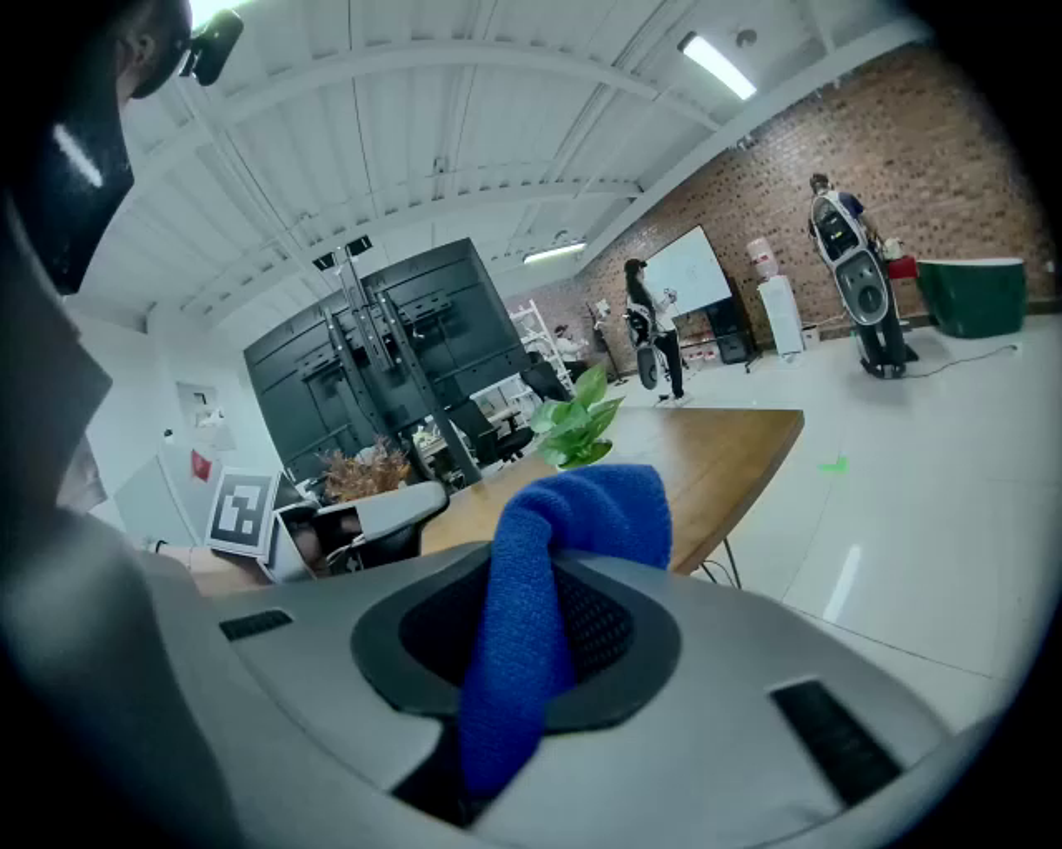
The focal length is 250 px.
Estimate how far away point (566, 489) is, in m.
0.107
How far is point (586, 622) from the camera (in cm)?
7.1
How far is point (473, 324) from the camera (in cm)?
100.3
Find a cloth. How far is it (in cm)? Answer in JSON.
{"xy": [579, 504], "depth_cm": 10.6}
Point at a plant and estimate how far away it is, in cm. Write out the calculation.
Location: (576, 428)
Opposite edges: (565, 402), (606, 454)
Size in pixels = √((606 - 565)² + (454 - 402)²) = 66 px
Actual size ≈ 10.4 cm
Distance from the camera = focal length × actual size / size in pixels = 250 × 10.4 / 66 = 39.4 cm
